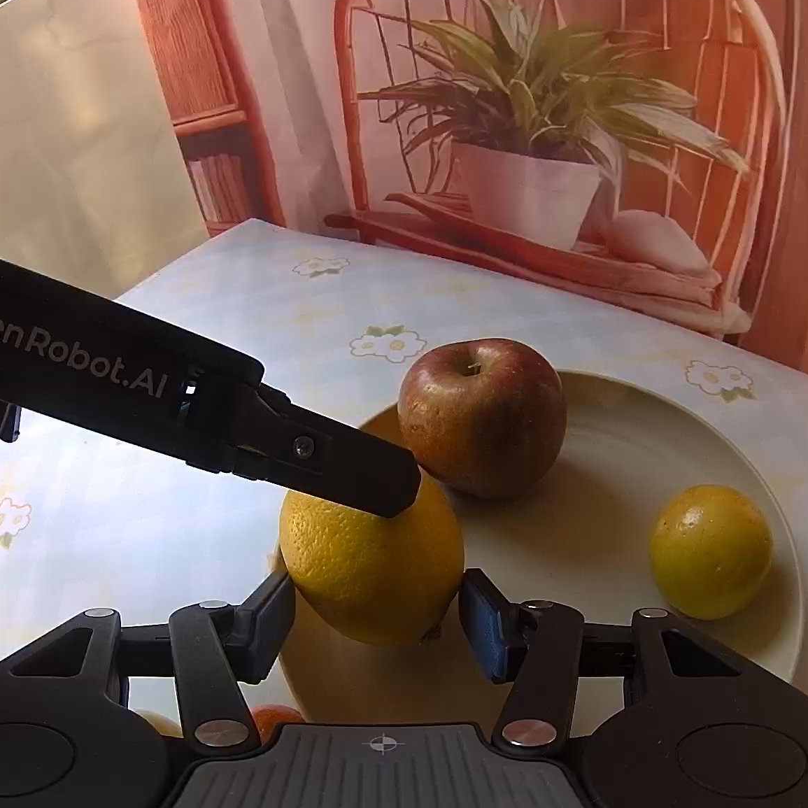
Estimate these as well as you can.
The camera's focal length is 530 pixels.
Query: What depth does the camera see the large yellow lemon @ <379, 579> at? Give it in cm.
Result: 12.1 centimeters
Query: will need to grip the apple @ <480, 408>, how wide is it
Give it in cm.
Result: 6.4 centimeters
